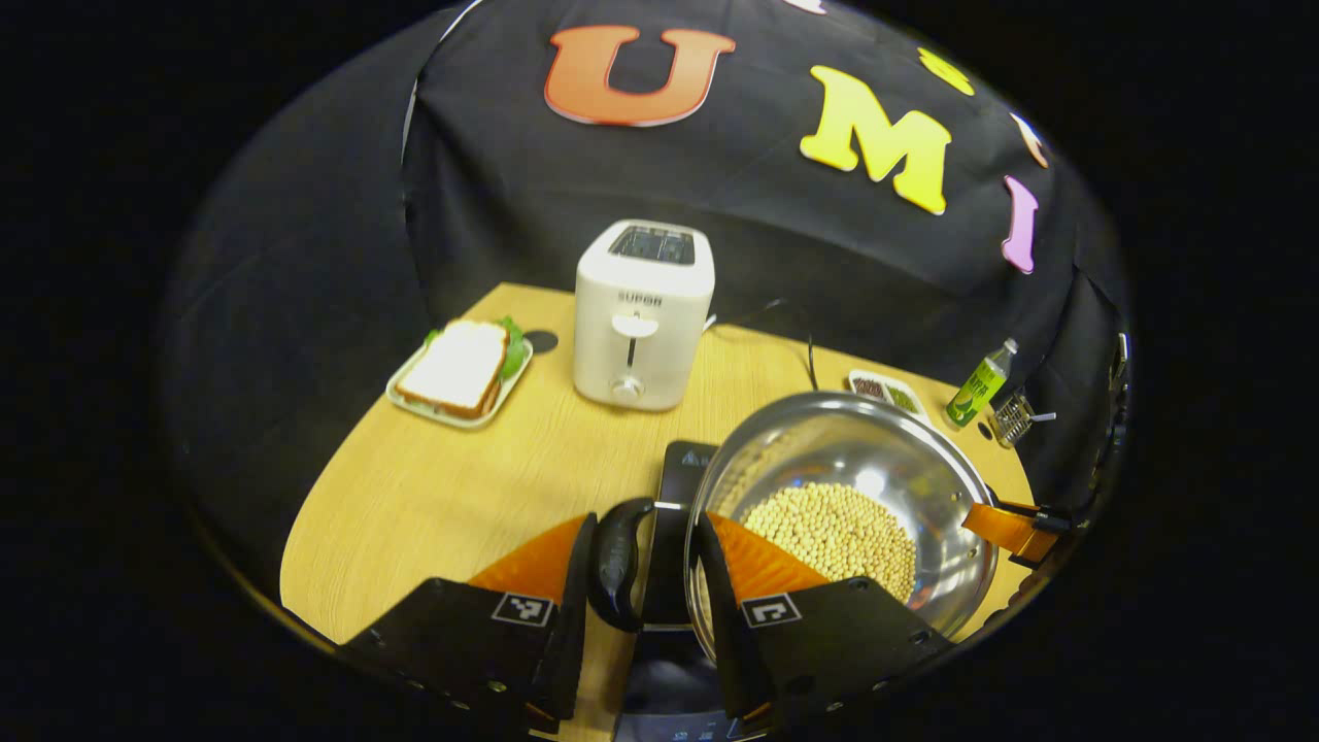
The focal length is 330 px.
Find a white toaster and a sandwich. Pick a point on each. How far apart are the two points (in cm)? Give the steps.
White toaster: pixel (647, 264), depth ≈ 24.6 cm
Sandwich: pixel (450, 382), depth ≈ 25.0 cm
Offset across the image ≈ 20.4 cm
Depth offset = 25.0 - 24.6 = 0.4 cm
Distance = sqrt(offset across the image^2 + depth offset^2) = sqrt(20.4^2 + 0.4^2) = 20.4 cm
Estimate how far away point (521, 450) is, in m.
0.254
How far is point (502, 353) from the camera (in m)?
0.290
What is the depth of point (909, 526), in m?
0.188
